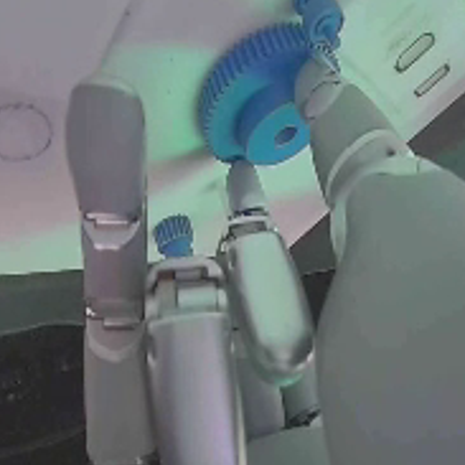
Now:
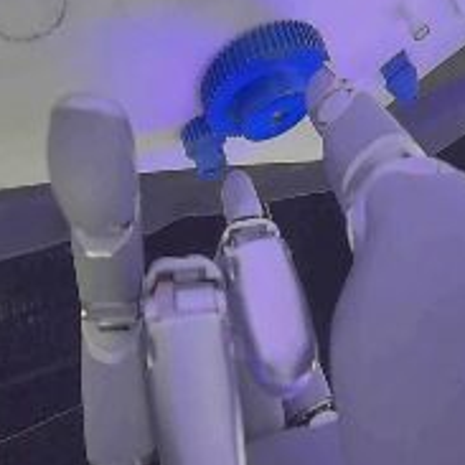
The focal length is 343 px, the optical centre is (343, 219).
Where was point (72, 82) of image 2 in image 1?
[57, 191]
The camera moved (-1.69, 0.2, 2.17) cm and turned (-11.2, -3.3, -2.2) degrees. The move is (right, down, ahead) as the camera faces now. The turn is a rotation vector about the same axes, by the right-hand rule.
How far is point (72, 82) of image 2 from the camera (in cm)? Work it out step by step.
Match in image 1: (57, 191)
Lens distortion: too large to triangulate
Depth by eye ≈ 9.5 cm
